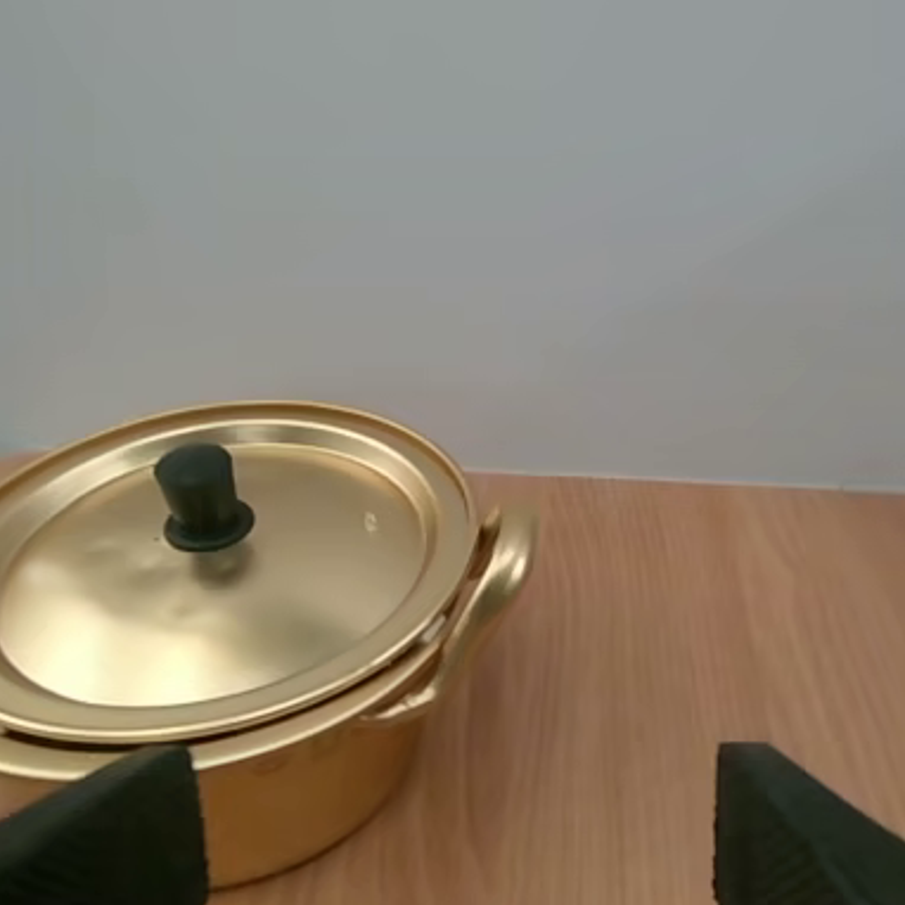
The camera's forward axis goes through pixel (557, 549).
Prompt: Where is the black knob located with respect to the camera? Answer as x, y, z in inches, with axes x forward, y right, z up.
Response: (10.7, -4.0, 0.4)

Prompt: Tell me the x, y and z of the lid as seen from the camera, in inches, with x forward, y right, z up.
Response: (10.5, -4.0, -0.2)

